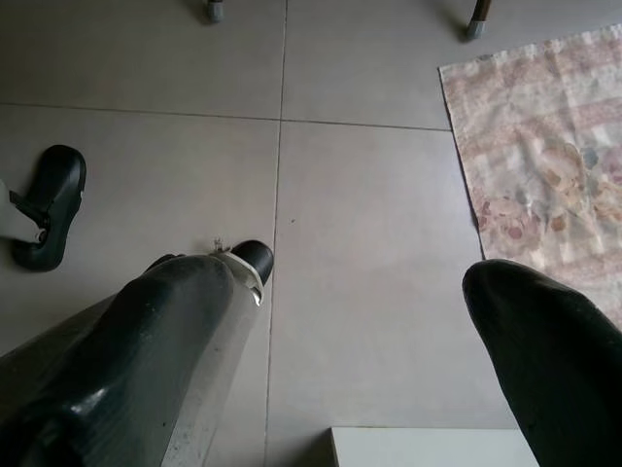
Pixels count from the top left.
measured depth of point (312, 377) - 65.2 centimeters
point (546, 256) depth estimate - 67.8 centimeters
measured depth of point (46, 145) - 63.4 centimeters
point (390, 93) to point (444, 86) straight line - 9.8 centimeters
point (201, 153) depth (from camera) - 64.9 centimeters
